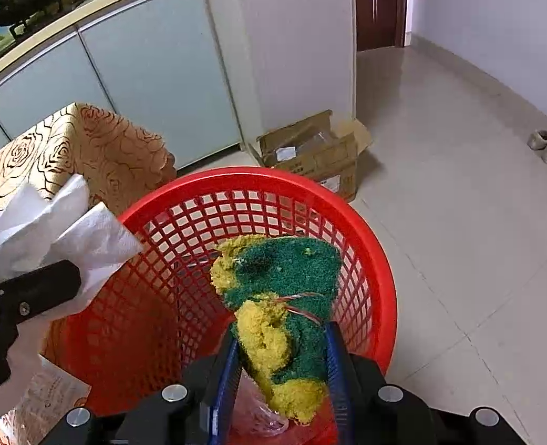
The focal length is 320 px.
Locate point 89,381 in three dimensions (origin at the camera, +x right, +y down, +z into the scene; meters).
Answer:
(-0.115, 0.094, 0.158)

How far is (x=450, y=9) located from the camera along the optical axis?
4.528ft

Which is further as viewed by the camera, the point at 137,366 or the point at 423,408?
the point at 137,366

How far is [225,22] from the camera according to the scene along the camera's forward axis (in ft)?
2.489

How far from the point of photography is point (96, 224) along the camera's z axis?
129 millimetres

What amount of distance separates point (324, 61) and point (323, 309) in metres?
0.864

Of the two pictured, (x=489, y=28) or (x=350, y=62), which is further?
(x=489, y=28)

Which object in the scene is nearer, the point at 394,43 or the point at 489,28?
the point at 489,28

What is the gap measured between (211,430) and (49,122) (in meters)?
0.468

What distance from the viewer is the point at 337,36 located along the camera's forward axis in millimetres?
770

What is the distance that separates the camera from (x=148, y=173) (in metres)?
0.545

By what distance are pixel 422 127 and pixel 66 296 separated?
1.427m

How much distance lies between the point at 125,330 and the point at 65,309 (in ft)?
0.332

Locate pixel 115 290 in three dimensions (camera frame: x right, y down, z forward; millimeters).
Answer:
(-118, 48, 217)

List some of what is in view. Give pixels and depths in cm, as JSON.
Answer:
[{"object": "red basket", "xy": [370, 246], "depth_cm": 17.9}]

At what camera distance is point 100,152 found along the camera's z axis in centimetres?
43.5

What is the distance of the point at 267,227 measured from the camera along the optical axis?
10.30 inches

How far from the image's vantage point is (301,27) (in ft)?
2.353
